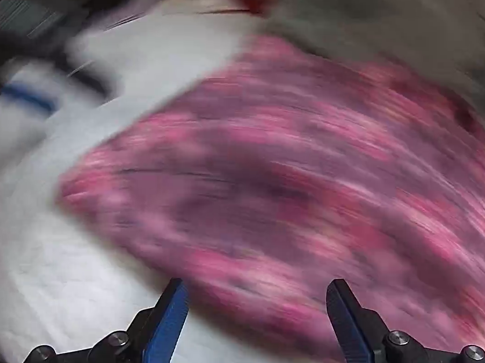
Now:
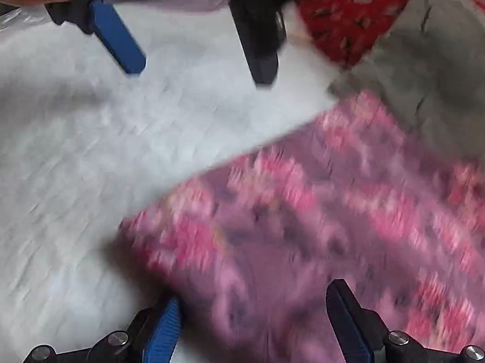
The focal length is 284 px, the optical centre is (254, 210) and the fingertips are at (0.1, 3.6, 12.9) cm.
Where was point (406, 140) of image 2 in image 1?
[314, 61]
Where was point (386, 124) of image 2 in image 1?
[288, 54]
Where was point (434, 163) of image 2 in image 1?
[350, 74]
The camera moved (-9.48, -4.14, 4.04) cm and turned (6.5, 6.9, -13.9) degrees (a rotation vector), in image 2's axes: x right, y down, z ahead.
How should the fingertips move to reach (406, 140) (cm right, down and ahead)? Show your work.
In image 1: (314, 61)
Lens distortion: too large to triangulate
Estimated depth ≈ 27.0 cm
Right of the camera ≈ 16.5 cm
Down from the camera ≈ -7.6 cm
From the fingertips = (right, down, depth) - fingertips = (16.5, -7.6, 27.0) - (0.1, 3.6, 12.9) = (16.4, -11.2, 14.1) cm
Between the fingers? no
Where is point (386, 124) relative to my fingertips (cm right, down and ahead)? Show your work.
In image 1: (288, 54)
Lens distortion: noticeable, but triangulation still works here
Without the rotation = (288, 54) rotated by (-6.5, -6.9, 13.9) degrees = (283, 103)
Shift in x = 283 - 386 = -103 px
Pixels from centre = 283 - 254 = 29 px
Depth = (focal length × move right - pixels from centre × move ahead) / shift = (284 × (-9.48) - 29 × 4.04) / (-103) = (-2692.32 - 117.16) / (-103) = -2809.48 / (-103) = 27.3 cm
Right of the camera ≈ 14.2 cm
Down from the camera ≈ -9.3 cm
From the fingertips = (right, down, depth) - fingertips = (14.2, -9.3, 27.3) - (0.1, 3.6, 12.9) = (14.1, -12.9, 14.4) cm
Between the fingers? no
